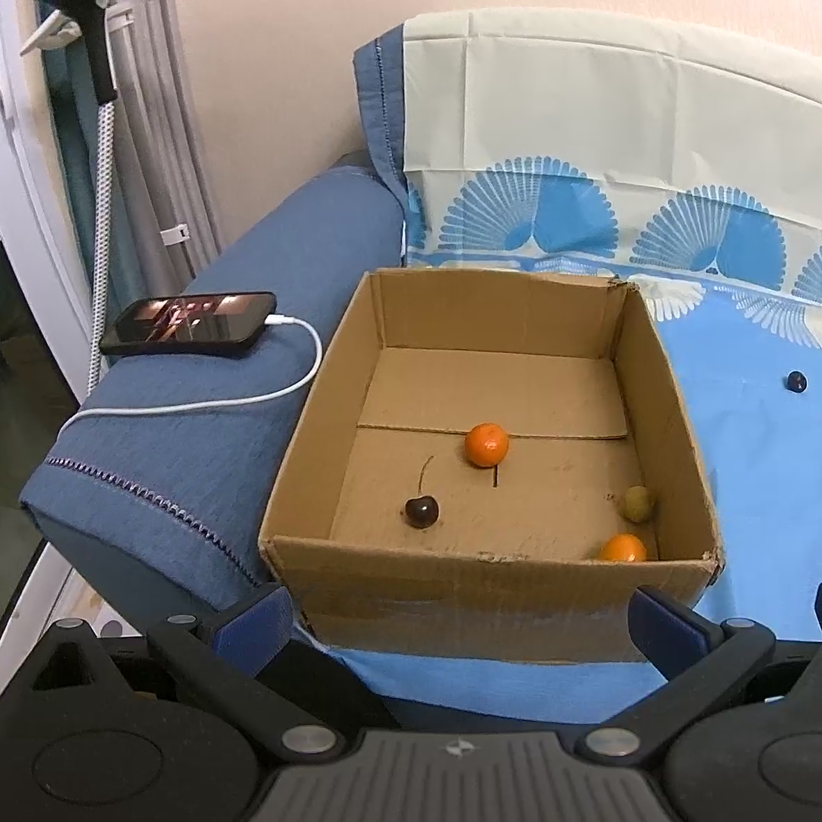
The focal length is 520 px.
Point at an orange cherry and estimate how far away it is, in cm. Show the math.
Pixel: (487, 443)
Endpoints: (464, 445), (508, 445)
Size in the image = 508 - 464 = 44 px
Actual size: about 3.8 cm
Distance from the camera = focal length * actual size / size in the image = 520 * 3.8 / 44 = 44.9 cm
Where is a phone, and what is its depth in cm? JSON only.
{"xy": [183, 324], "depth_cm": 37.0}
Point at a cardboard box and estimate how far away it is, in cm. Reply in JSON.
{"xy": [433, 352], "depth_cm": 56.4}
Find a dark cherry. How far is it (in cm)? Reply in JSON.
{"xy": [422, 513], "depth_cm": 40.0}
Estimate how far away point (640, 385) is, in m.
0.456
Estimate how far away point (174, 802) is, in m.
0.041
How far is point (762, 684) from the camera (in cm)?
7.7
